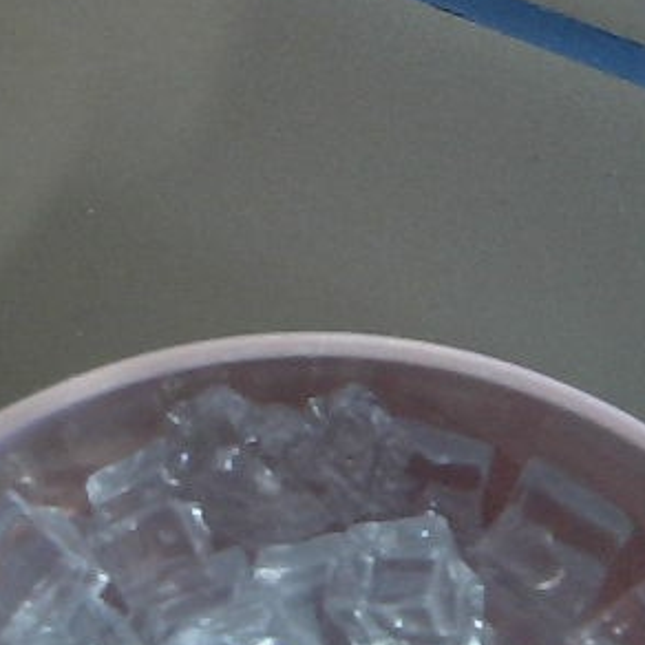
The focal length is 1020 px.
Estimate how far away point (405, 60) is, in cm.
26.0
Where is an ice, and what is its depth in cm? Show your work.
Pixel: (551, 546)
Edges: (503, 510), (606, 575)
Size in the image = sqrt((606 - 503)^2 + (575 - 510)^2) = 122 px
Real size ≈ 2.2 cm
Depth = focal length * real size / size in the image = 1020 * 2.2 / 122 = 18.4 cm
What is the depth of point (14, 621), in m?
0.20
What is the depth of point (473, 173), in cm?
25.8
